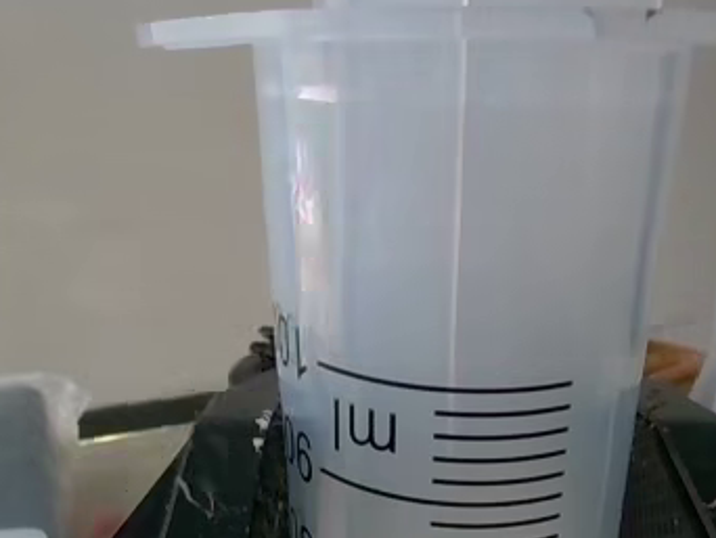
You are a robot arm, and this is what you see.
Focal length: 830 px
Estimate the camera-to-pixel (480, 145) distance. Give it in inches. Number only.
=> 2.6
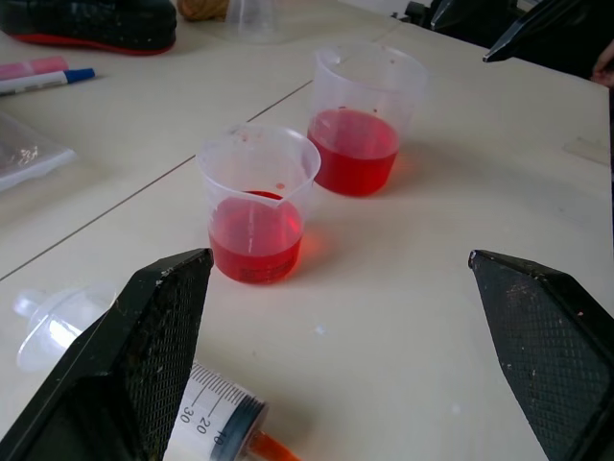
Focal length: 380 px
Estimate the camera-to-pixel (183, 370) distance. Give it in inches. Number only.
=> 3.1
